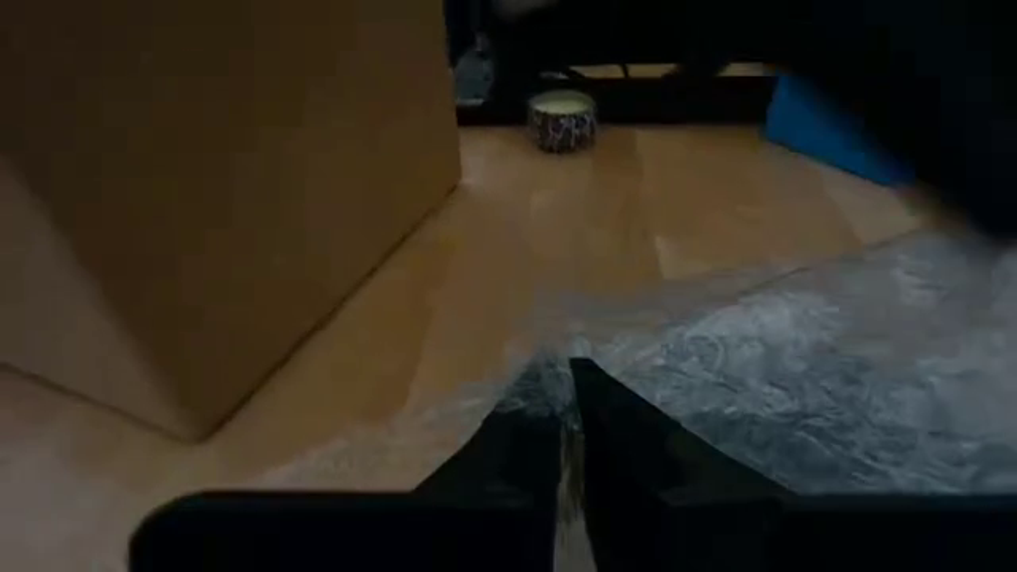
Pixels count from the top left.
teleop here, will the small round patterned tin @ 560,118 fit between the pads at 10 cm open? (Y/N)

Y

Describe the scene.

A dim view shows a light wooden surface with a large brown cardboard box on the left and crinkled clear plastic on the right. A small round object with a dark patterned side and a pale top sits near the back, and something blue is at the upper right. Dark gripper fingers reach in from the bottom.

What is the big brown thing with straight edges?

It looks like a cardboard box.

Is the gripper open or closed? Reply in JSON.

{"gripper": "closed"}

What depth would a depth sensor at the camera report for the small round patterned tin @ 560,118 in cm?

around 43.4 cm

